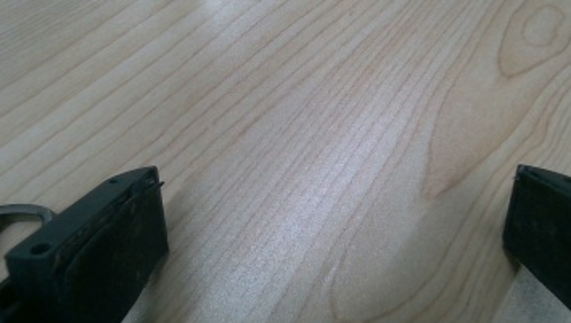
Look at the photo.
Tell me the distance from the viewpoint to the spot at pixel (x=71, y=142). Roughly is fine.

112 millimetres.

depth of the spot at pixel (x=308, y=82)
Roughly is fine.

119 millimetres.

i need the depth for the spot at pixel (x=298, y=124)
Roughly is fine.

112 millimetres.

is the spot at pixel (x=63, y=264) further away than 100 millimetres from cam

No.

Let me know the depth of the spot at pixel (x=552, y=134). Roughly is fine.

107 millimetres.

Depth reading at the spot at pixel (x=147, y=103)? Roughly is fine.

117 millimetres.

